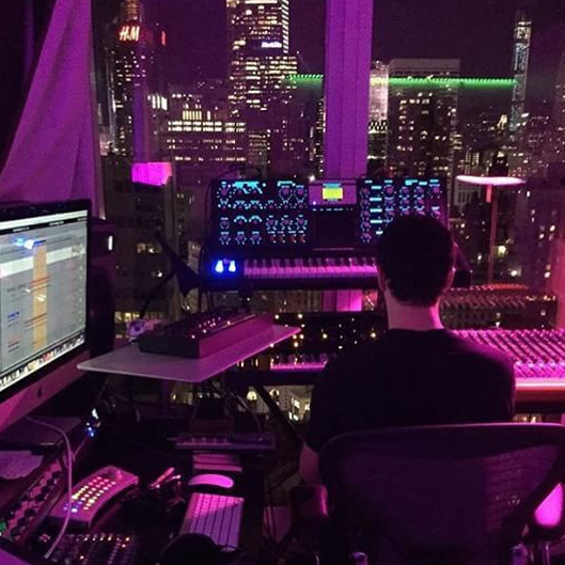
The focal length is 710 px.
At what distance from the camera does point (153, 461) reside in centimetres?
183

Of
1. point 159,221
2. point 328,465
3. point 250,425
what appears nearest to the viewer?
point 328,465

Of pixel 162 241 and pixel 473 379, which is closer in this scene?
pixel 473 379

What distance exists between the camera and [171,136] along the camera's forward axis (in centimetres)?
295

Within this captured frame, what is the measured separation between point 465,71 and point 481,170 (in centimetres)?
42

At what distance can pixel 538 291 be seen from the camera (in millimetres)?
3138

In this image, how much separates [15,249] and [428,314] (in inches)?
35.6

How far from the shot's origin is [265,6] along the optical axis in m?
2.98

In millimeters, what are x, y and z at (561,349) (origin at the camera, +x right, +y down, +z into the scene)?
(989, 239, 2502)

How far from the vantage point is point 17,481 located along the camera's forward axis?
1.45 metres

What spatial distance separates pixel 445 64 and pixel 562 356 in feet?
4.29

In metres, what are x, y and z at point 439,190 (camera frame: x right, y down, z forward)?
(0.57, -0.33, 2.55)

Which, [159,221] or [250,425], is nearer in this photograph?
[250,425]

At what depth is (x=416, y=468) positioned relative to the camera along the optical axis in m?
1.36

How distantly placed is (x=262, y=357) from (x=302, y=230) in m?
0.50

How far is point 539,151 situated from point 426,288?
1808 millimetres

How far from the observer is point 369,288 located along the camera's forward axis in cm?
244

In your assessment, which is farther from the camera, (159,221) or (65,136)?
(159,221)

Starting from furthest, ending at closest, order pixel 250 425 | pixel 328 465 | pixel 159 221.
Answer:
pixel 159 221 → pixel 250 425 → pixel 328 465

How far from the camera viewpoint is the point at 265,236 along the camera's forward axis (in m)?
2.48

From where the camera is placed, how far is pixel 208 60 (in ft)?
9.61

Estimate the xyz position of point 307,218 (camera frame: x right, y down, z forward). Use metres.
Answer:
(0.09, -0.23, 2.50)

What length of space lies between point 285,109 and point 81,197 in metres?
0.93
